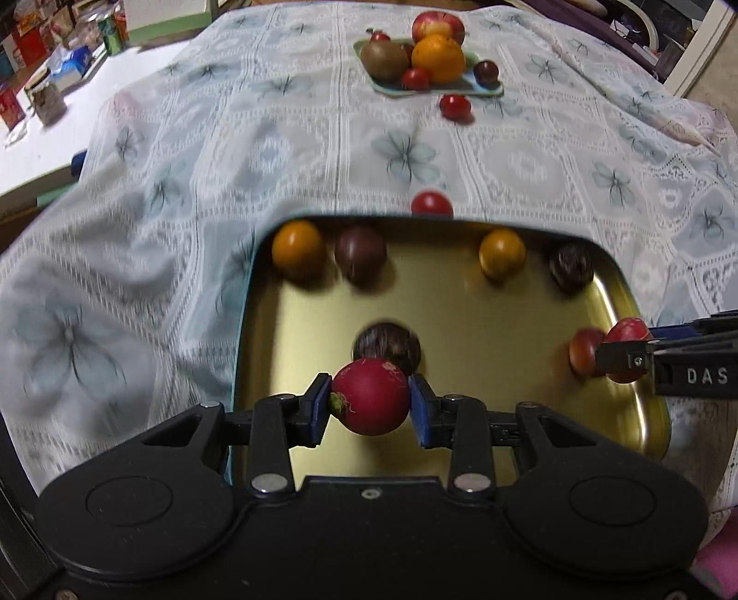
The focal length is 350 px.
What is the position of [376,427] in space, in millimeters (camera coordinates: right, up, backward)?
(1, -51, -132)

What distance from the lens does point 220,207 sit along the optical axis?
10.48 inches

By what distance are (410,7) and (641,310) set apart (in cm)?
72.6

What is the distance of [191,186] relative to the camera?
277 mm

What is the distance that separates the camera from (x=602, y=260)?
271 mm

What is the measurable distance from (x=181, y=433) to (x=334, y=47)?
50.5cm

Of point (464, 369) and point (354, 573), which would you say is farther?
point (464, 369)

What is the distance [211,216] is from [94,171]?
0.622 ft

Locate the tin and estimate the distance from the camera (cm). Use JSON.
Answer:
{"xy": [646, 397], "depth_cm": 21.5}

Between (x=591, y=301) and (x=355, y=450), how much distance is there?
243 mm

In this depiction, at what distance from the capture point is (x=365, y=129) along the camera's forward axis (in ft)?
1.031

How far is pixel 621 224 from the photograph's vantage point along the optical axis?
310mm

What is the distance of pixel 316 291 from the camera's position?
0.248 metres

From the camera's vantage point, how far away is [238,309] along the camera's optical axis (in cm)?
23.3

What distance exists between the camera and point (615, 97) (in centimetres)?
46.2

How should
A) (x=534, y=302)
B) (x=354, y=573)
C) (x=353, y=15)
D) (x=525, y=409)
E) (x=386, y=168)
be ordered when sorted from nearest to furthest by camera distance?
(x=354, y=573) < (x=525, y=409) < (x=534, y=302) < (x=386, y=168) < (x=353, y=15)

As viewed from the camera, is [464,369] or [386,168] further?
[386,168]

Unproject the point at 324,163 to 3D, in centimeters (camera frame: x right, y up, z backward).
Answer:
(-4.2, 11.9, -28.1)
